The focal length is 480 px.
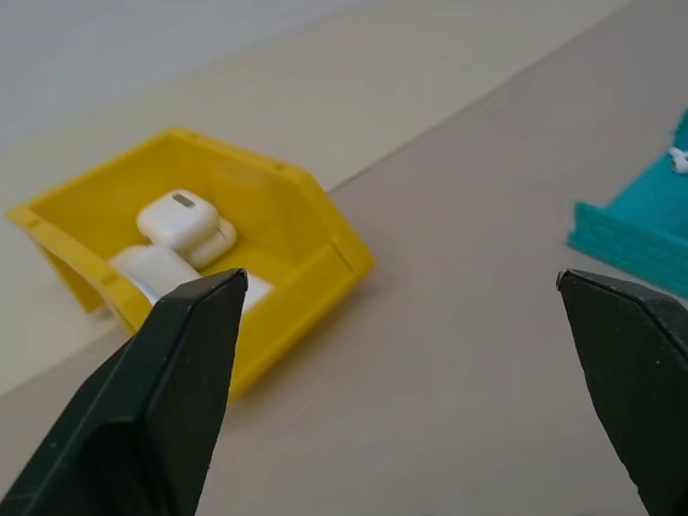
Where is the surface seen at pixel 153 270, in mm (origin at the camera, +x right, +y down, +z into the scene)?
(-106, 7, 268)

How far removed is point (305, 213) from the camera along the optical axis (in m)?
0.257

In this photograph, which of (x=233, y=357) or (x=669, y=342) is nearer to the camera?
(x=669, y=342)

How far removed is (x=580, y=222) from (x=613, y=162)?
0.335ft

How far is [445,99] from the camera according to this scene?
461 mm

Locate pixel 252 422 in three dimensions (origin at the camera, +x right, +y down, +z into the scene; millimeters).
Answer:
(-43, 78, 227)

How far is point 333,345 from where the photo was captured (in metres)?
0.253

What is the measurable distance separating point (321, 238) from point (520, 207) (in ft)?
0.484

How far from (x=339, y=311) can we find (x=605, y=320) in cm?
19.4

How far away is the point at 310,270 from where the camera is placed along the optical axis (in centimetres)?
24.8

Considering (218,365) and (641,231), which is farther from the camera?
(641,231)

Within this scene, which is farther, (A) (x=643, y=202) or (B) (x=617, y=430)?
(A) (x=643, y=202)

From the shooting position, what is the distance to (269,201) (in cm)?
27.6

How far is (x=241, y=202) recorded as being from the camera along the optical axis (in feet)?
0.985

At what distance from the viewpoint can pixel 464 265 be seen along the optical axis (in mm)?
286

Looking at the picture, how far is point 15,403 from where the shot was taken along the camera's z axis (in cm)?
24.9

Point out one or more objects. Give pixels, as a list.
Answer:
- blue tray [648, 224]

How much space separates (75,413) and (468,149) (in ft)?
1.207
